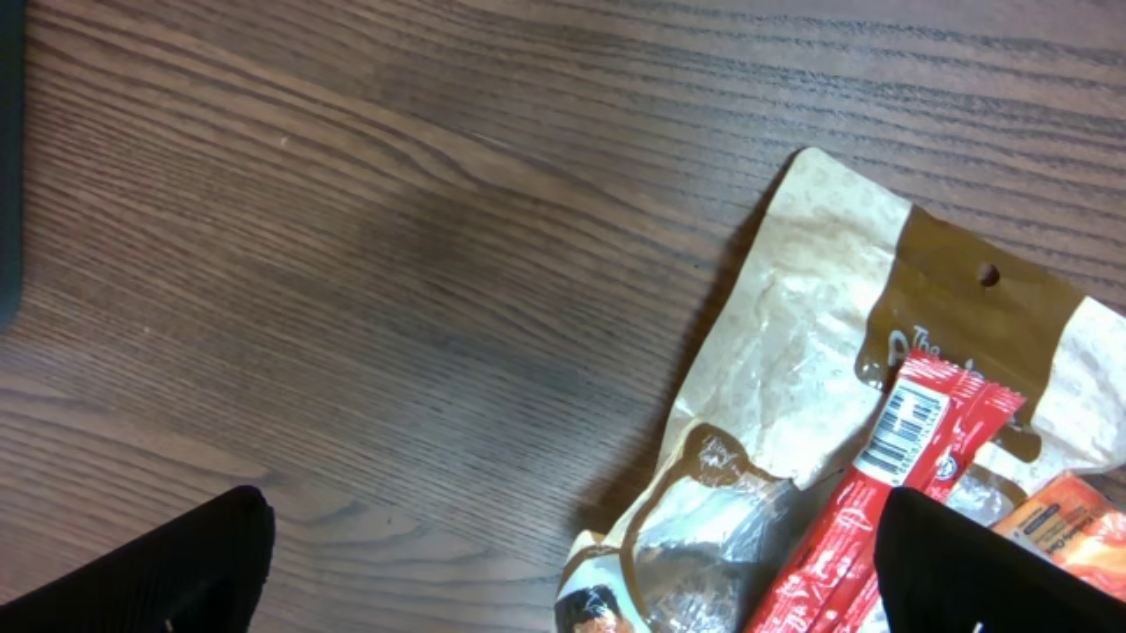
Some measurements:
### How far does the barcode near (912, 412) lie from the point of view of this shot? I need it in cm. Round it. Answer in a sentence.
The camera sees the barcode near (912, 412) at a depth of 17 cm.

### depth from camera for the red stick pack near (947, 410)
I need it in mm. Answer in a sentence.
From the lens, the red stick pack near (947, 410) is about 172 mm away.

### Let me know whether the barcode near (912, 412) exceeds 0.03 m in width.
No.

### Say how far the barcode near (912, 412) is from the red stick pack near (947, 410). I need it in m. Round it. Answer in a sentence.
The distance separating the barcode near (912, 412) and the red stick pack near (947, 410) is roughly 0.01 m.

